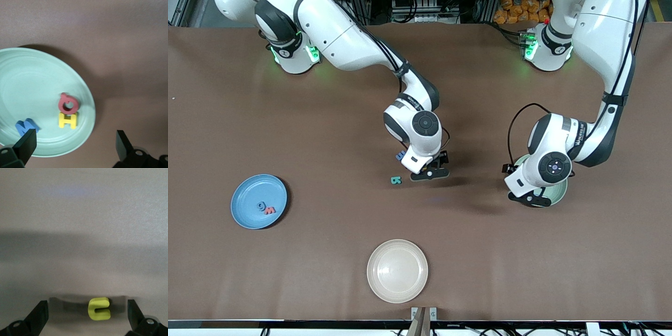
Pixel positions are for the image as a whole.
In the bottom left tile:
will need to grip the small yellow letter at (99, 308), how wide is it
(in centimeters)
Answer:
2.4
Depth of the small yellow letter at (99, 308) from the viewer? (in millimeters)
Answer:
154
